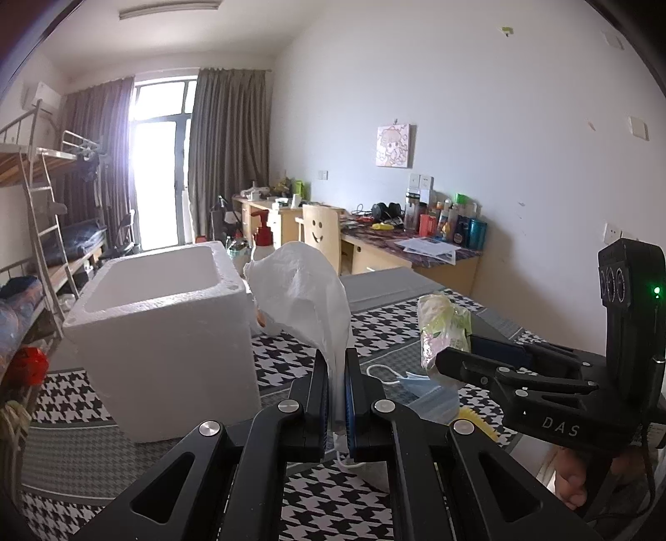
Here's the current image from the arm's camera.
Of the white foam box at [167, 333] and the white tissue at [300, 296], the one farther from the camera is the white foam box.
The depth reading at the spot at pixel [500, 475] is 4 centimeters.
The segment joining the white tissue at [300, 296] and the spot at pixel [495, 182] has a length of 130 centimeters.
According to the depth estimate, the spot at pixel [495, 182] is 100 centimeters from the camera.
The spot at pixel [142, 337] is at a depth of 16 centimeters.
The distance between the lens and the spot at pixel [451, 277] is 100 centimeters.
